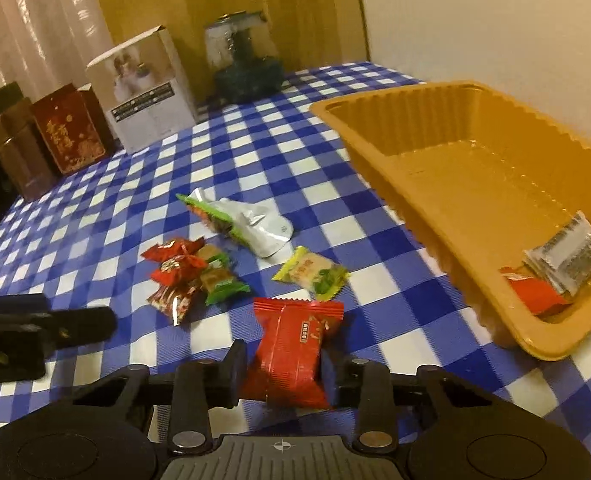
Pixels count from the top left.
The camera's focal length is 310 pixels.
| measured depth of the brown tin at (21,160) | 41.1 centimeters |
| the point at (53,268)–the white carton at (142,96) distance | 29.7 centimeters |
| further back: the checked desk at (121,215) or the yellow-green packet at (311,273) | the checked desk |
